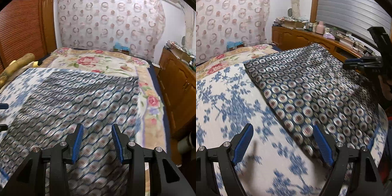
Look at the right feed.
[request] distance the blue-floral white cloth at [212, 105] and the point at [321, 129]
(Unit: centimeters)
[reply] 21 centimeters
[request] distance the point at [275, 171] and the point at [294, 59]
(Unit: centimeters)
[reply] 27 centimeters
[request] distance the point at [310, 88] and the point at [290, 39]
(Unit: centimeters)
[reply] 170 centimeters
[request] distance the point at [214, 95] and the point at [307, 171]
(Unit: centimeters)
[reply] 24 centimeters
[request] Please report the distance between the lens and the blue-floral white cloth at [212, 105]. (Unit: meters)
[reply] 0.15 meters
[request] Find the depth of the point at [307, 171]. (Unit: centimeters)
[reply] 11 centimeters
